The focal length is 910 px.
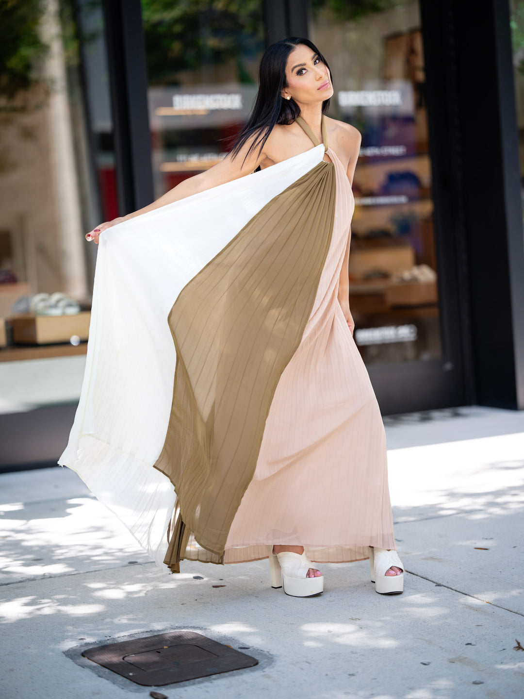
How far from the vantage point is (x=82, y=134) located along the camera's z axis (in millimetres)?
6473

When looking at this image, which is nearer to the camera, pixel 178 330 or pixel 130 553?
pixel 178 330

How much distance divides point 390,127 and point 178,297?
459 cm

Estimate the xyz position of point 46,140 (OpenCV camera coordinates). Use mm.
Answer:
(-1548, -1499, 6559)

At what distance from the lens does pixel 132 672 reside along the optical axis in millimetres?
2598

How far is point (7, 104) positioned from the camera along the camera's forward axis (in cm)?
650

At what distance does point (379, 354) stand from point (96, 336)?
13.7 feet

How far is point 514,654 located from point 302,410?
3.51 feet

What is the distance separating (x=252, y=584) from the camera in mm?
3420

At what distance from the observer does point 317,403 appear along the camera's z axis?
3.24 meters

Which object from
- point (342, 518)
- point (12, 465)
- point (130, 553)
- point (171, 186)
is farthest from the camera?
point (171, 186)

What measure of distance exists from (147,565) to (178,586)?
0.32 m

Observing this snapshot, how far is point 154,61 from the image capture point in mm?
6820

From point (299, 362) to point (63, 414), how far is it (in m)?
3.08

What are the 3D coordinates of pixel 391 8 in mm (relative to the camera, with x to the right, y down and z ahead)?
(1036, -2718, 7297)

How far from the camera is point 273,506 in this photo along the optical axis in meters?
3.22

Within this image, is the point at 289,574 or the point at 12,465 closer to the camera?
the point at 289,574

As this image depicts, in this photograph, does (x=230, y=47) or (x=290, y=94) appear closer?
(x=290, y=94)

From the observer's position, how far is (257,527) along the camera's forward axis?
3.20m

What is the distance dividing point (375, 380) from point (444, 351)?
71 centimetres

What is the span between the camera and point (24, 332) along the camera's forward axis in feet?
20.1

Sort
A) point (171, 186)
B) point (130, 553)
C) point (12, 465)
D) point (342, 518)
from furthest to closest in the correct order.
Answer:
point (171, 186)
point (12, 465)
point (130, 553)
point (342, 518)

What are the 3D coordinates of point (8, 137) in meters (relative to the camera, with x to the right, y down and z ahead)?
(-1.79, -1.50, 6.45)
